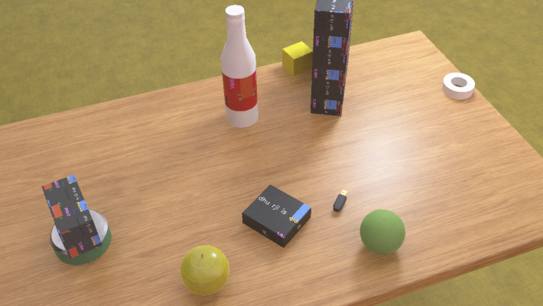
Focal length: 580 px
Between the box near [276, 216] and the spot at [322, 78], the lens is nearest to the box near [276, 216].
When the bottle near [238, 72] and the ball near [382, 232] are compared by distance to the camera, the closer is the ball.
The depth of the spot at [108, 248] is 88.9 cm.
